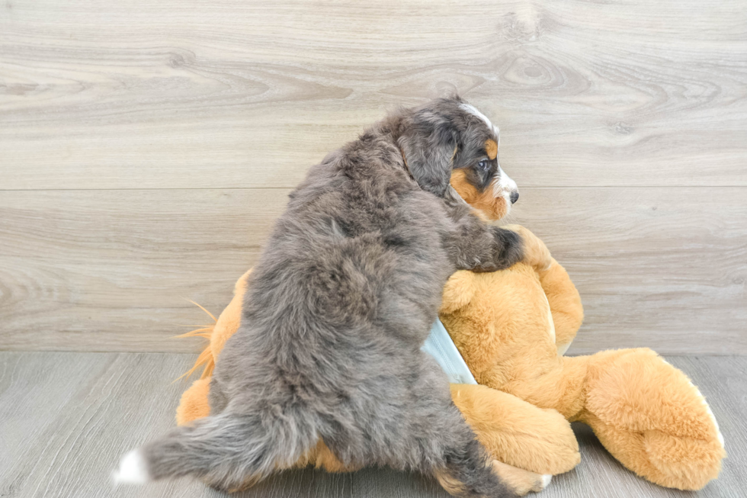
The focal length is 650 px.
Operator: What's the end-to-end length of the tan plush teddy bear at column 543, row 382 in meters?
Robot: approx. 0.490 m
